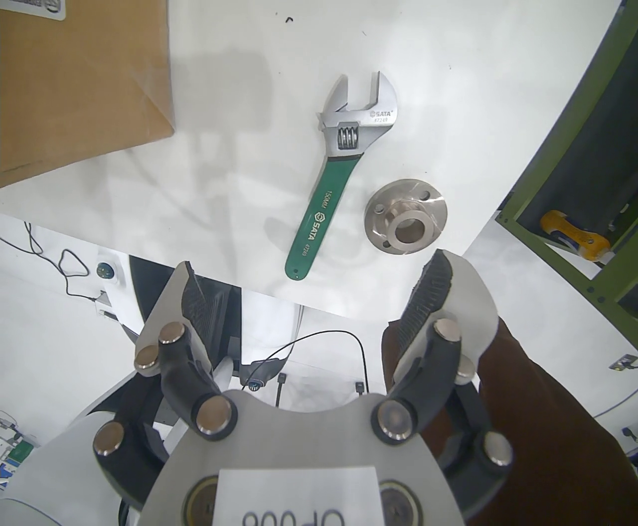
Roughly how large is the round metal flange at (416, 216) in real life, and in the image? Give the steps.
Physical size: about 5.7 cm
Edge pixels: (364, 216), (446, 216)
Apparent size = 446 - 364 = 82 px
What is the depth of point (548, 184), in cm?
55.5
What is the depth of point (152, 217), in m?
0.209
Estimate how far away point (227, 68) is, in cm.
13.9
